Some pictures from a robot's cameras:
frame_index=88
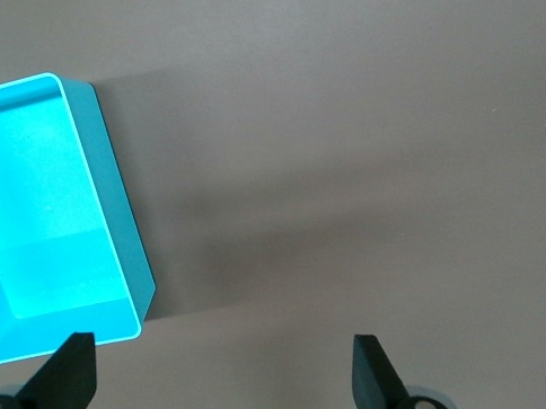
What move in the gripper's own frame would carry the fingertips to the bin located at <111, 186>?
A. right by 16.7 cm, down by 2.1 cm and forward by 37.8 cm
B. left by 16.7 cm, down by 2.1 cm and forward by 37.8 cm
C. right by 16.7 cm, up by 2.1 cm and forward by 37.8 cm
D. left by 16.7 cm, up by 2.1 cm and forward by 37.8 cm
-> D
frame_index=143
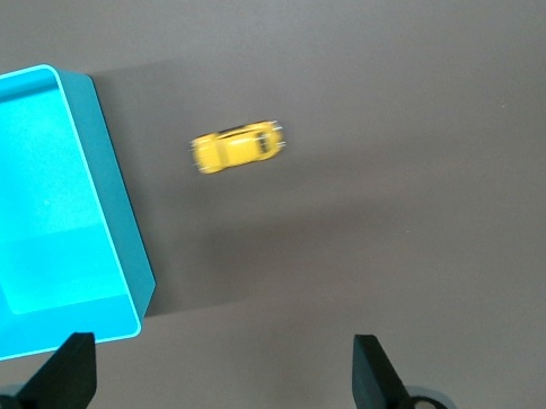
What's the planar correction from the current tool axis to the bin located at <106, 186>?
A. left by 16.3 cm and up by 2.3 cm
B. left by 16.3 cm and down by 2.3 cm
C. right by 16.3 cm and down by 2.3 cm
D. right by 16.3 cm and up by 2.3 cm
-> A
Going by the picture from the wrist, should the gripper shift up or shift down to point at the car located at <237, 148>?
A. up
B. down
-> A
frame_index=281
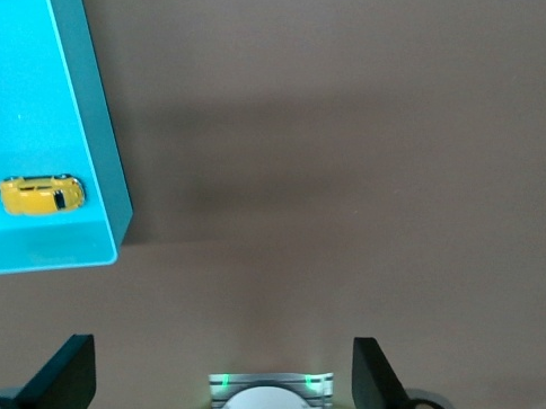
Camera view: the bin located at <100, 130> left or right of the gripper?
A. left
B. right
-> A
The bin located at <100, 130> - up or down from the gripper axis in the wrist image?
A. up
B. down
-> A
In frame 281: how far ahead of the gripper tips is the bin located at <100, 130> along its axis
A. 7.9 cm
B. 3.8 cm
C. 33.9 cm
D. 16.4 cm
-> C
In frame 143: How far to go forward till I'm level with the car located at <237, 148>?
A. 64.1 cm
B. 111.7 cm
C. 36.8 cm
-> C
